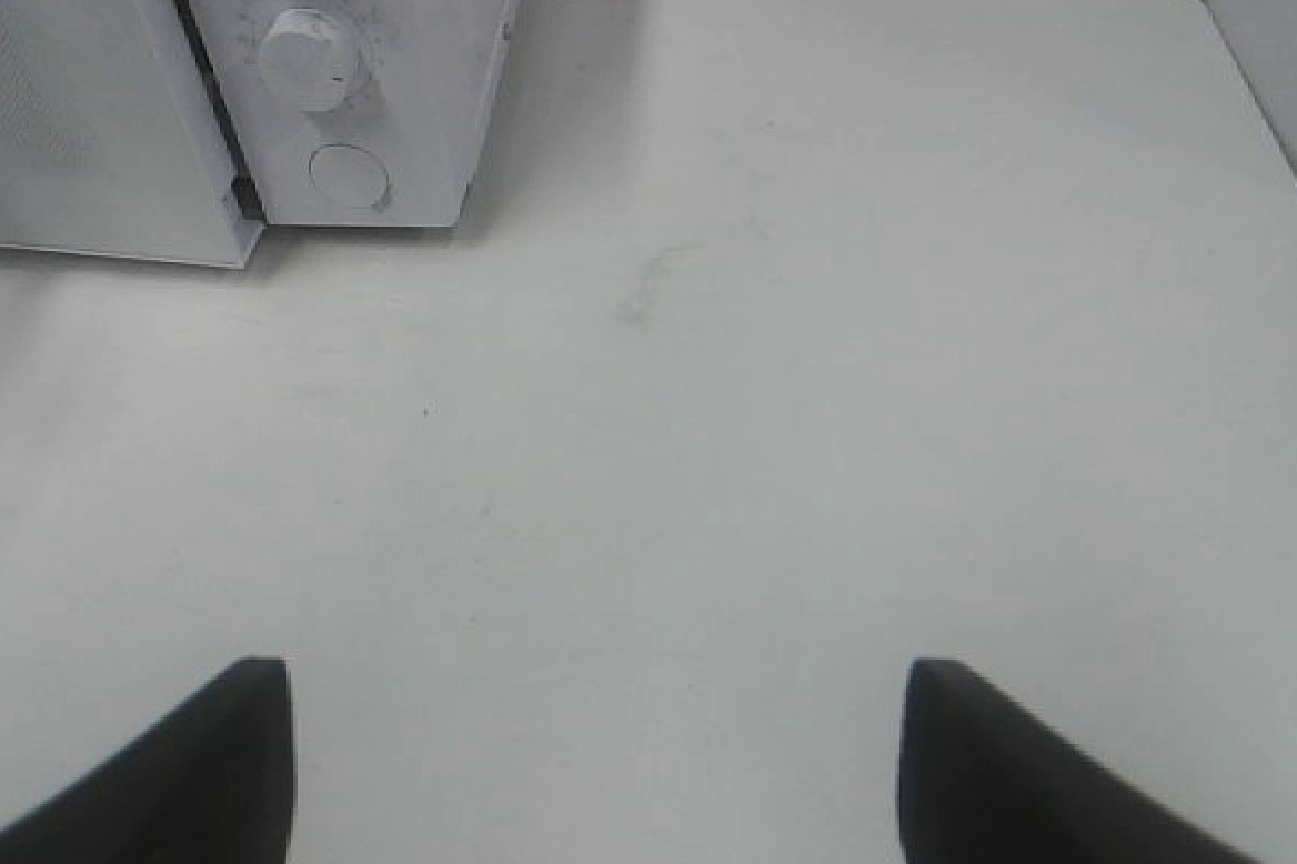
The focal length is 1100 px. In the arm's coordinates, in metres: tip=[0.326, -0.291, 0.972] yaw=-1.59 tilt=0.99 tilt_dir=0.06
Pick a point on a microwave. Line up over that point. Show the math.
Microwave: at (367, 89)
Spot straight below the gripper: below the image
Gap right in the image ≈ -0.111 m
Gap up in the image ≈ 0.348 m
Image right, in the arm's axes = (cos(yaw), sin(yaw)) = (cos(-1.59), sin(-1.59)) = (-0.019, -1.000)
Image up, in the arm's axes = (-sin(yaw), cos(yaw)) = (1.000, -0.019)
Move = gap right × image right + gap up × image up = -0.111 × (-0.019, -1.000) + 0.348 × (1.000, -0.019) = (0.350, 0.104) m
Target = tip + move = (0.326, -0.291) + (0.350, 0.104) = (0.676, -0.187) m
Distance to move = √(0.350² + 0.104²) = 0.365 m
Lined up before the move (within 0.02 m)? 0.365 ≥ 0.02, so no
